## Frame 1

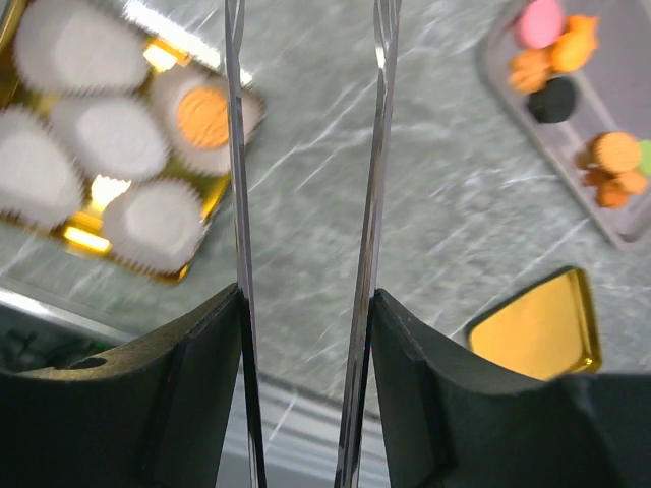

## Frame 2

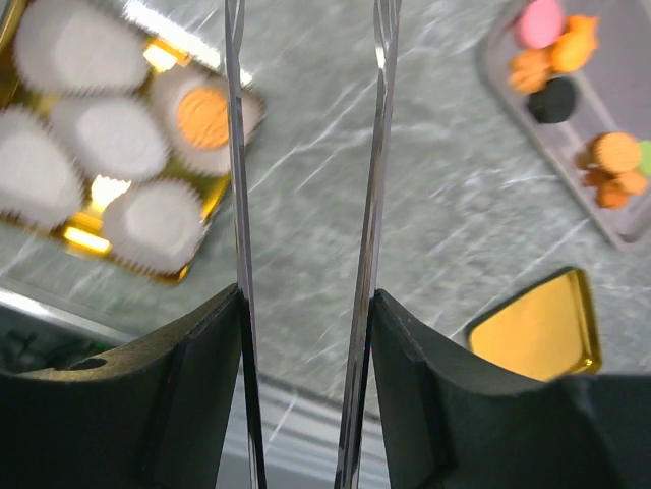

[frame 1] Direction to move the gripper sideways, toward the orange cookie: left.
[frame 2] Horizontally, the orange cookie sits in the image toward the left.
